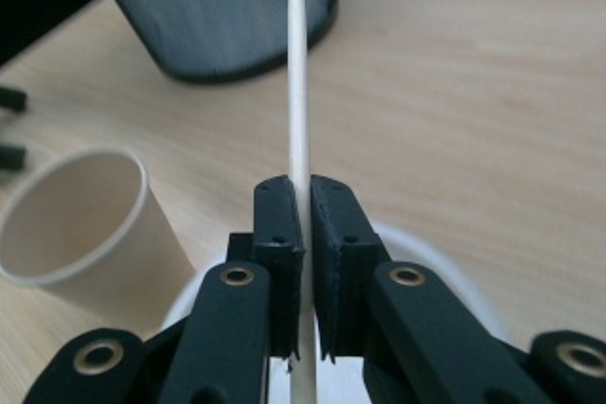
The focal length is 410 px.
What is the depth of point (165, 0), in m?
0.303
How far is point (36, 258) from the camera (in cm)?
19.8
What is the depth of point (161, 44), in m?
0.344
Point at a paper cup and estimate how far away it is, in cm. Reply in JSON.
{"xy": [101, 268], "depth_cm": 16.8}
